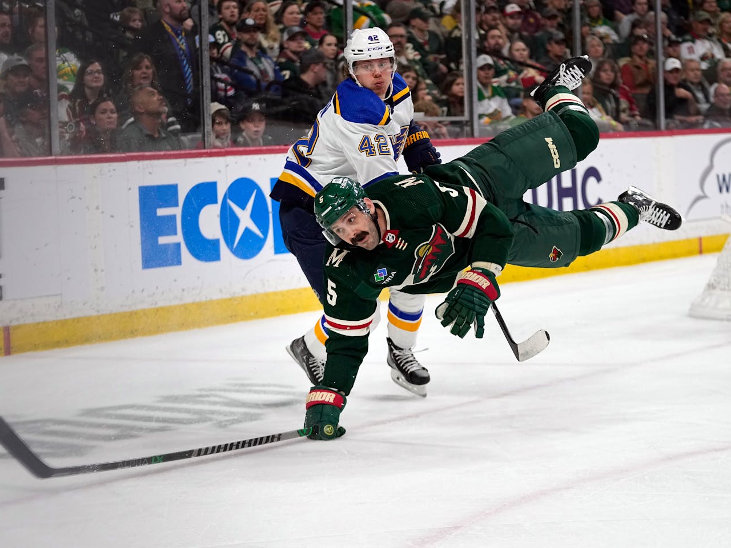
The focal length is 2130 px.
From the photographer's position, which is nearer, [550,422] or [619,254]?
[550,422]

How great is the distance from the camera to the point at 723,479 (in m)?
5.17

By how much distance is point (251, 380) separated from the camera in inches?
331

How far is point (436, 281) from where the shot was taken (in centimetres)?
658

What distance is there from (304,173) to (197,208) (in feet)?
13.3

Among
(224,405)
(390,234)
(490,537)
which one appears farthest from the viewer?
(224,405)

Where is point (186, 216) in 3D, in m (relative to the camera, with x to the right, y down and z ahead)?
(-0.93, -0.30, 11.03)

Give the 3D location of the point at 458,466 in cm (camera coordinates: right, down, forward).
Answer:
(25, 51, 568)

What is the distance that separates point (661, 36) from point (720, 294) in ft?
22.2

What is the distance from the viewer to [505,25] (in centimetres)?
1514

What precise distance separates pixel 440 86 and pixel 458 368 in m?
5.86

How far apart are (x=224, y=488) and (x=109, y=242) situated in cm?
513

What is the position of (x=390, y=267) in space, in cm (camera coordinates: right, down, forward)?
(7, -2, 589)

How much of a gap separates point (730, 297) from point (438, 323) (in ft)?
5.23

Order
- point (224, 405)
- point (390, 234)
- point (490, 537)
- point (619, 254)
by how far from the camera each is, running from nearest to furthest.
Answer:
point (490, 537) < point (390, 234) < point (224, 405) < point (619, 254)

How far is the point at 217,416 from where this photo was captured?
7206 mm

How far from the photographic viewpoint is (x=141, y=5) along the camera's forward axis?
36.1 ft

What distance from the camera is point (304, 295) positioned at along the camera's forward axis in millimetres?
12234

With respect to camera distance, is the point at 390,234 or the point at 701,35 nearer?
the point at 390,234

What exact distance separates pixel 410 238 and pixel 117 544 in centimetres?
164

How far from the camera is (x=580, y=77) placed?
25.5 feet

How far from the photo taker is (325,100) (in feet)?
42.0
